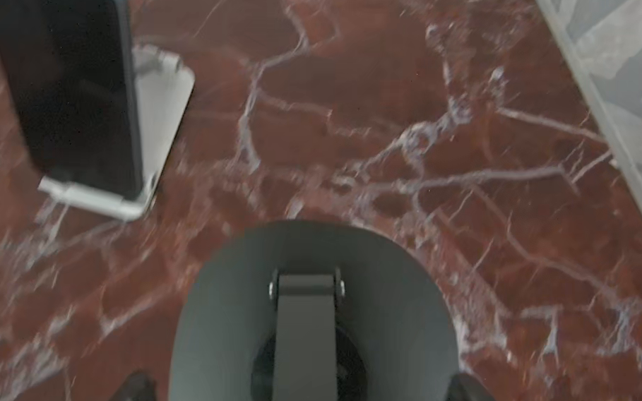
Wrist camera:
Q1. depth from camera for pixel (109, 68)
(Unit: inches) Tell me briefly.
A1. Estimated at 8.6 inches.

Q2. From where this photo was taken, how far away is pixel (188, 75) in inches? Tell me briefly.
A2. Estimated at 13.3 inches.

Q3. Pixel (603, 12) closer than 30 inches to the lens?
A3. Yes.

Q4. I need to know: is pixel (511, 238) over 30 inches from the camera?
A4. No.

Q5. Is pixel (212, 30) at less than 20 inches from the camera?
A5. Yes.

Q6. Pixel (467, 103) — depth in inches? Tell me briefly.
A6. Estimated at 14.7 inches.

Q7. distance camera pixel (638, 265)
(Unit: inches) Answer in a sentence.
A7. I'd say 13.7 inches.

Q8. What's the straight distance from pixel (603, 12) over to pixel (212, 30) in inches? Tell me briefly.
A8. About 13.7 inches, straight-line.

